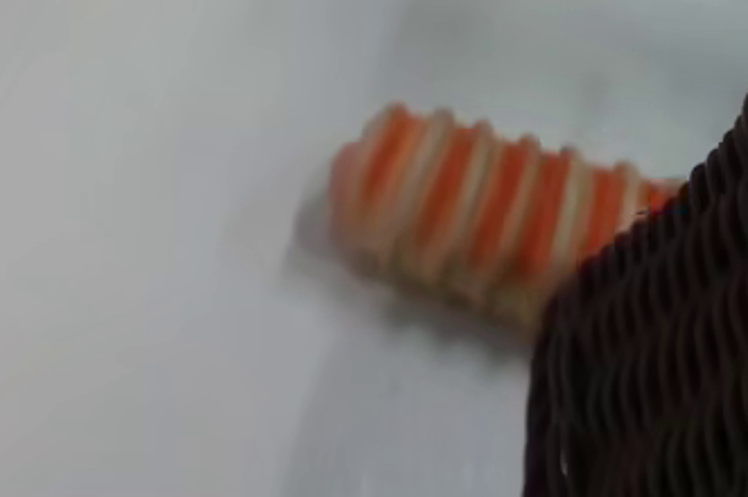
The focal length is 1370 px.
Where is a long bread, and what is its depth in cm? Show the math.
Location: (482, 208)
Endpoints: (457, 304), (518, 138)
Size in the image = √((518 - 457)² + (304 - 138)²) = 177 px
Real size ≈ 5.8 cm
Distance from the camera = focal length × real size / size in the image = 1370 × 5.8 / 177 = 44.9 cm
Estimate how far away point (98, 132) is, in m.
0.46
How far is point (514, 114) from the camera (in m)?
0.52
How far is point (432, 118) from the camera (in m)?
0.46
